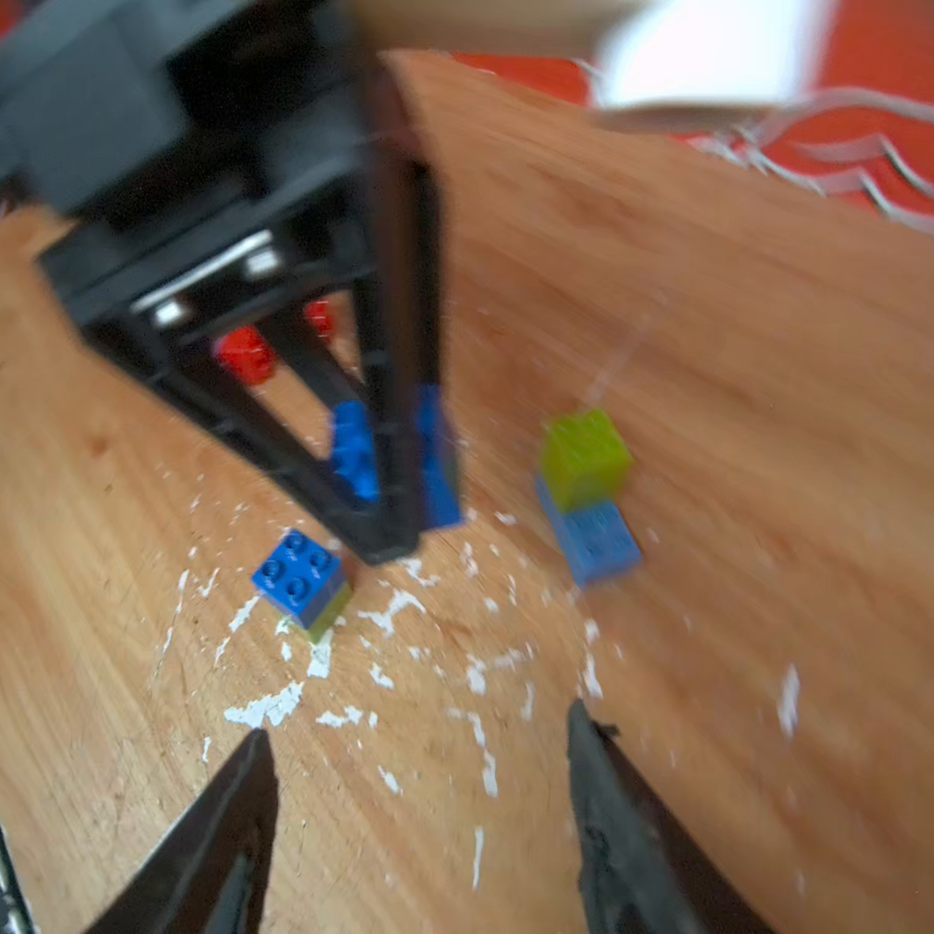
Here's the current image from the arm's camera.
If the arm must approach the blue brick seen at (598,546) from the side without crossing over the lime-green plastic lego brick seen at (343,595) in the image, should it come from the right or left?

right

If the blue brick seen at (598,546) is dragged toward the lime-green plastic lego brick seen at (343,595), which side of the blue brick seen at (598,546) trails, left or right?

right

